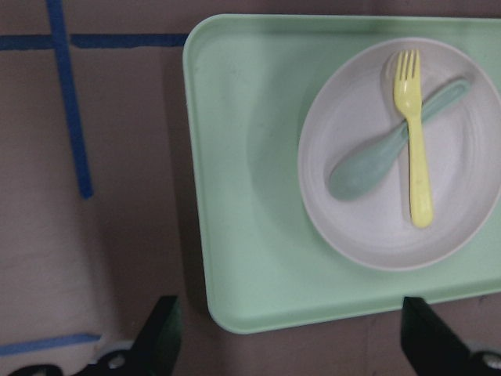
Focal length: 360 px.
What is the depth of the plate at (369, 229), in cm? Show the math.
True size ≈ 20.3 cm
Opposite edges: (399, 38), (399, 269)
Size in pixels = 269 − 38 = 231 px
Depth = focal length × true size / size in pixels = 360 × 20.3 / 231 = 31.6 cm
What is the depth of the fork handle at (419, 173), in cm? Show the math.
True size ≈ 10.3 cm
Opposite edges: (417, 115), (422, 227)
Size in pixels = √((422 − 417)² + (227 − 115)²) = 112 px
Depth = focal length × true size / size in pixels = 360 × 10.3 / 112 = 33.1 cm
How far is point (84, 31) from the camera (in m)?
0.278
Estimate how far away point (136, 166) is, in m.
0.301
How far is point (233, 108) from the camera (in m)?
0.306
